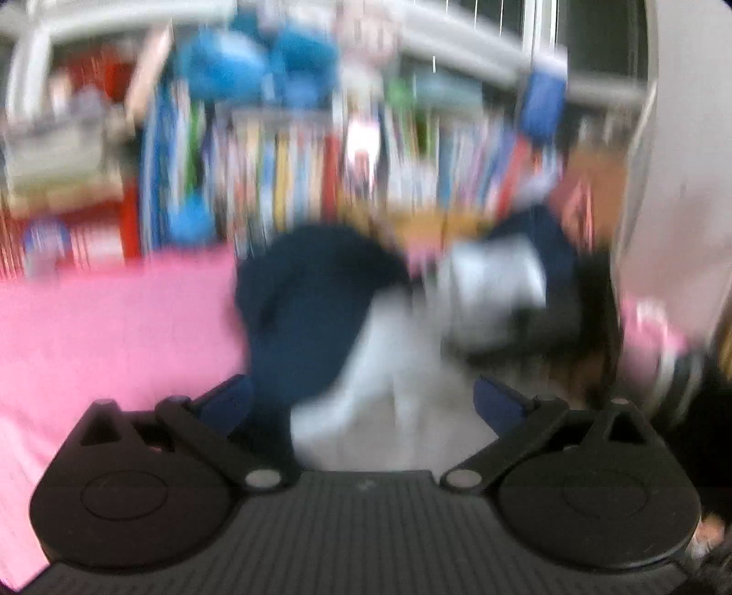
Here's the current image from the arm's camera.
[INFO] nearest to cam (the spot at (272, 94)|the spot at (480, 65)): The spot at (272, 94).
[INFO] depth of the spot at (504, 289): 39.1 centimetres.
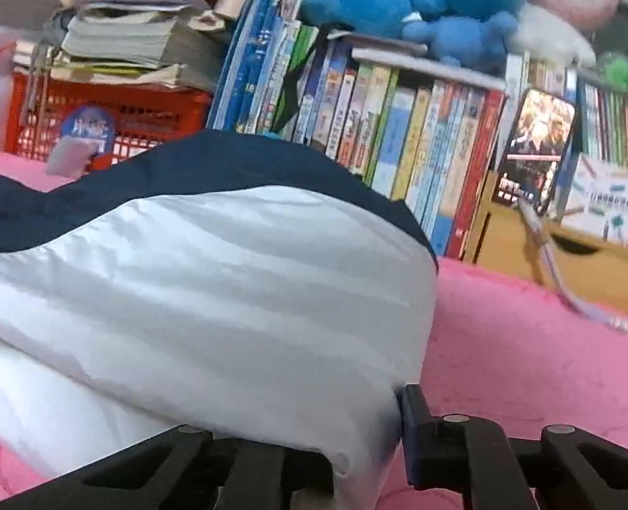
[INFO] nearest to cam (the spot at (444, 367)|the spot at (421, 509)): The spot at (421, 509).
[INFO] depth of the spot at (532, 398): 26.8 centimetres.
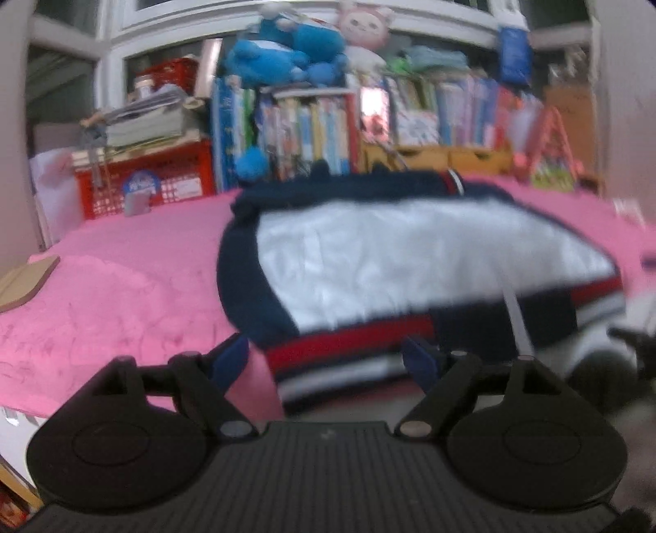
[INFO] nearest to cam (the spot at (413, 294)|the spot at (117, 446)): The spot at (117, 446).
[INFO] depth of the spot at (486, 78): 70.3 centimetres.
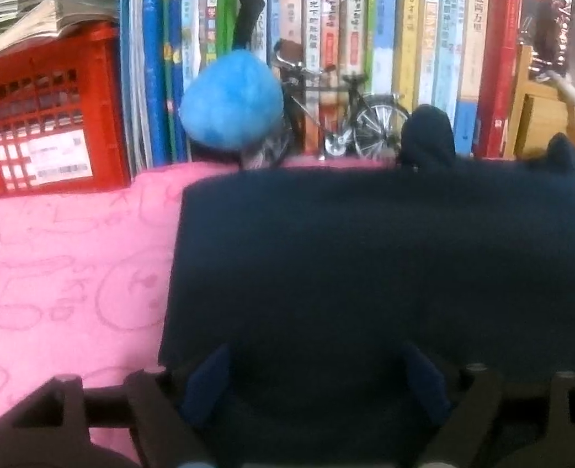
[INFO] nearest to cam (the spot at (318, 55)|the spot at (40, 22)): The spot at (40, 22).
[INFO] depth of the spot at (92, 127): 29.6 centimetres.
